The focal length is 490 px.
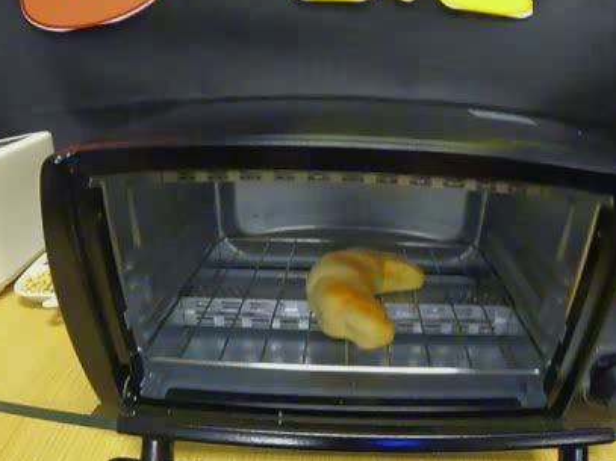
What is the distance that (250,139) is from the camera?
189 millimetres

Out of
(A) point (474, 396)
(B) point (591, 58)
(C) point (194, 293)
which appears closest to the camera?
(A) point (474, 396)

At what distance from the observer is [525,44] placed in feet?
1.859

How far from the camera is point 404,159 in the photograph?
0.184 meters

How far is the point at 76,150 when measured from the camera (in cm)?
19.6

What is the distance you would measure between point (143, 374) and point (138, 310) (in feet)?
0.138

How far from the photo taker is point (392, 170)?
0.611 feet

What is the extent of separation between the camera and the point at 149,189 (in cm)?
27.2

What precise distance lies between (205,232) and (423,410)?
24.0cm

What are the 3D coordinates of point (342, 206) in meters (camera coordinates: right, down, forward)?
(0.030, -0.025, 0.429)

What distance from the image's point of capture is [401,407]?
236 mm

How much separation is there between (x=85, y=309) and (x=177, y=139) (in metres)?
0.108

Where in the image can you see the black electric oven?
(371, 280)

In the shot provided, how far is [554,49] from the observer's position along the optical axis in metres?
0.562

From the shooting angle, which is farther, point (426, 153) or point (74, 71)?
point (74, 71)

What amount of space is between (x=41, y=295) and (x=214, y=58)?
40.0 cm

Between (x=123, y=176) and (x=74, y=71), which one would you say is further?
(x=74, y=71)

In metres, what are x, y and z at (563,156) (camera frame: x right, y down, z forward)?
(0.104, -0.040, 0.181)
